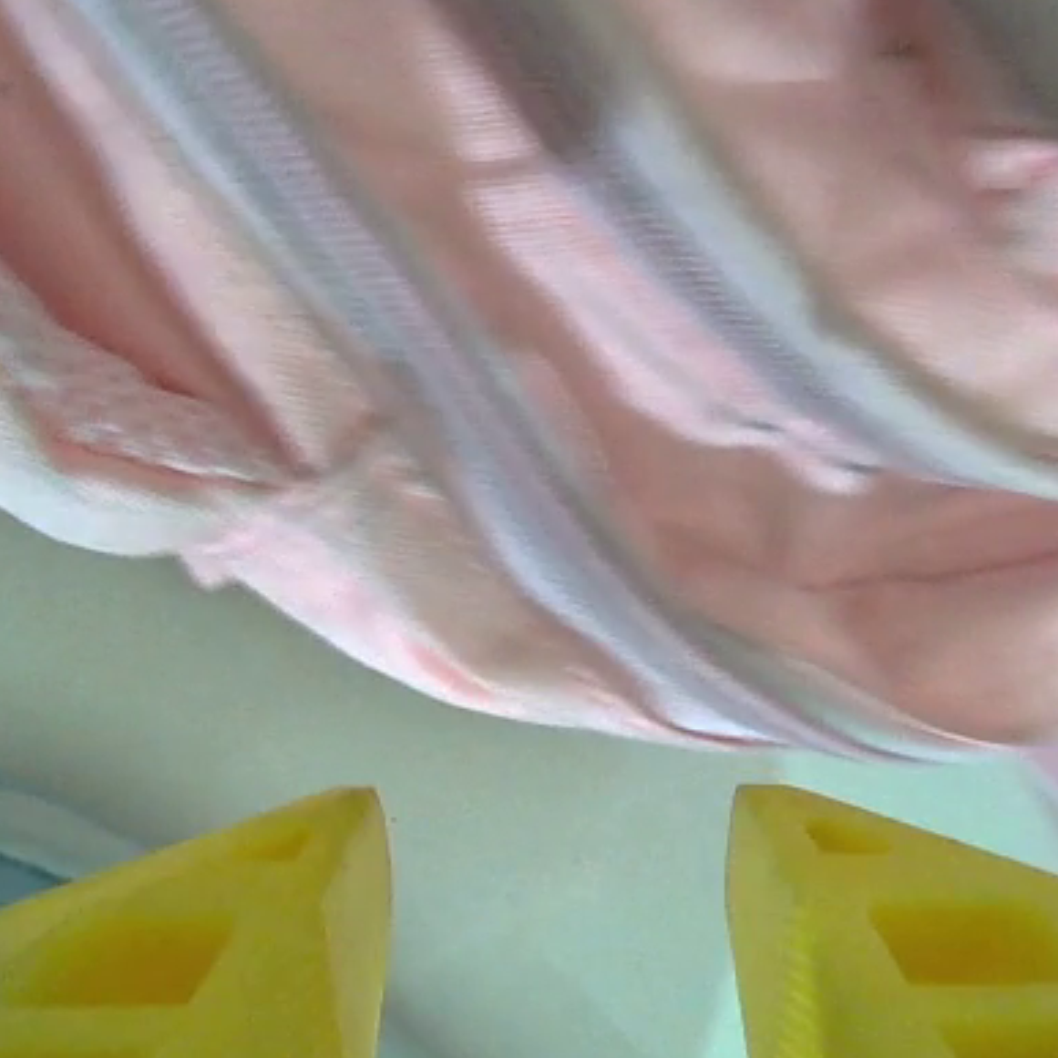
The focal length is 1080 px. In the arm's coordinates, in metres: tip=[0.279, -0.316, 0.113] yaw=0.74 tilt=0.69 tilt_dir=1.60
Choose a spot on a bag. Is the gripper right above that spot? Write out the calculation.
Bag: at (474, 220)
Spot straight below the gripper: (266, 679)
Offset right in the picture ≈ 0.005 m
Offset up in the picture ≈ 0.062 m
Picture right, in the arm's axes = (cos(yaw), sin(yaw)) = (cos(0.74), sin(0.74)) = (0.738, 0.674)
Picture up, in the arm's axes = (-sin(yaw), cos(yaw)) = (-0.674, 0.738)
Move = offset right × picture right + offset up × picture up = 0.005 × (0.738, 0.674) + 0.062 × (-0.674, 0.738) = (-0.038, 0.049) m
Target = tip + move = (0.279, -0.316) + (-0.038, 0.049) = (0.241, -0.267) m
Length of the move = √((-0.038)² + 0.049²) = 0.062 m
Lined up (within 0.02 m)? 0.062 ≥ 0.02, so no
